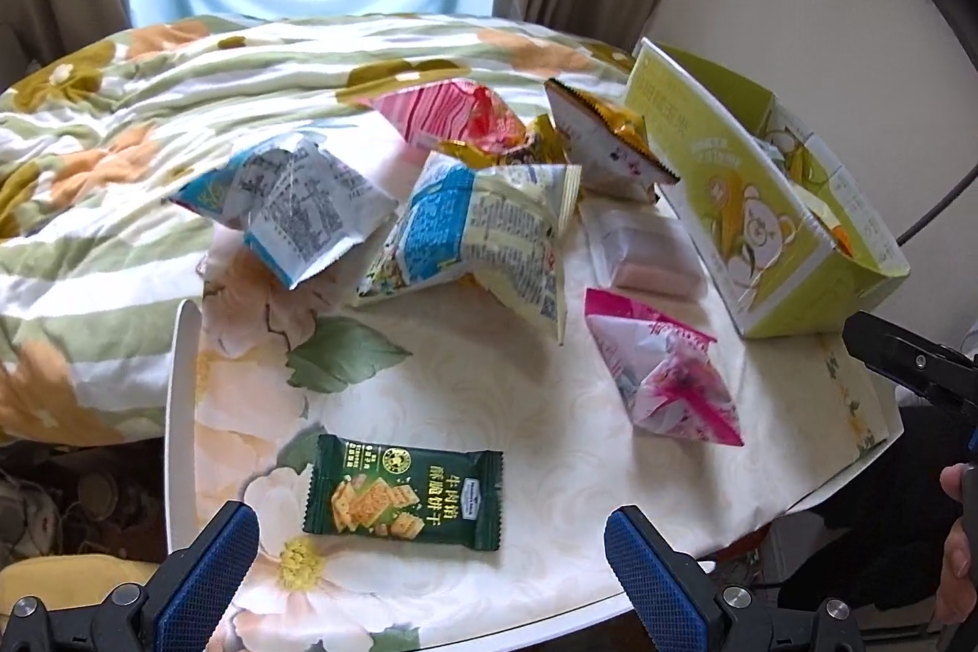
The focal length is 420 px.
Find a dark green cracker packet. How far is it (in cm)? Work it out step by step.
Position in the image: (432, 496)
Edges: (312, 483), (500, 501)
Size in the image = √((500 - 312)² + (501 - 483)²) = 189 px
Actual size ≈ 9.6 cm
Distance from the camera = focal length × actual size / size in the image = 420 × 9.6 / 189 = 21.3 cm
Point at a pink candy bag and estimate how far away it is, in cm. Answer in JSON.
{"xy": [674, 394], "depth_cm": 21.2}
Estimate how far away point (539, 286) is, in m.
0.20
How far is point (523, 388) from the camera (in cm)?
24.3
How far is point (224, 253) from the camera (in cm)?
25.2
